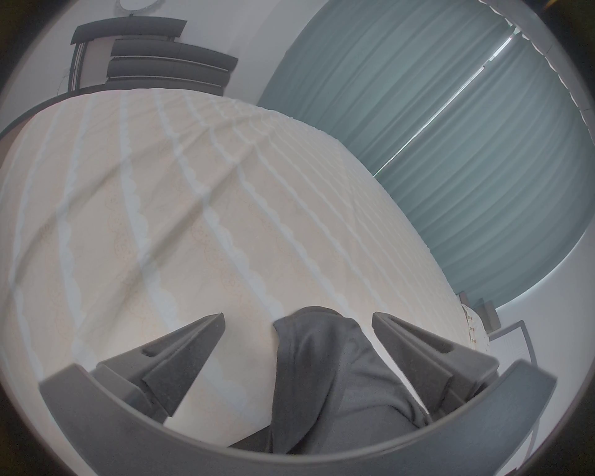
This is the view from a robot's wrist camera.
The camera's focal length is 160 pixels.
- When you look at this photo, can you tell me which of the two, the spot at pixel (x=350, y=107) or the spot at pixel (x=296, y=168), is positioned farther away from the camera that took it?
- The spot at pixel (x=350, y=107).
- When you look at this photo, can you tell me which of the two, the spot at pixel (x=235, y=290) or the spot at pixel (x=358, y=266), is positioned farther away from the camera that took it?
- The spot at pixel (x=358, y=266).
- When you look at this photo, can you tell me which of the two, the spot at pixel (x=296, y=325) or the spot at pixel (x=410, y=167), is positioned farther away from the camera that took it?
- The spot at pixel (x=410, y=167).
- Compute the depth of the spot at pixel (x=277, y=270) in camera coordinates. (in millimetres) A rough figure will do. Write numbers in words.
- One hundred sixty-eight millimetres.
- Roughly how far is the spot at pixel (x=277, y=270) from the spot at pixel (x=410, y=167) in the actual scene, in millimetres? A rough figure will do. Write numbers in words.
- One thousand three hundred forty-three millimetres.
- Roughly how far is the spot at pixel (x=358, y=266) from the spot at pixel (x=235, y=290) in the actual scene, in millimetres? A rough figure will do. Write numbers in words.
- Two hundred one millimetres.
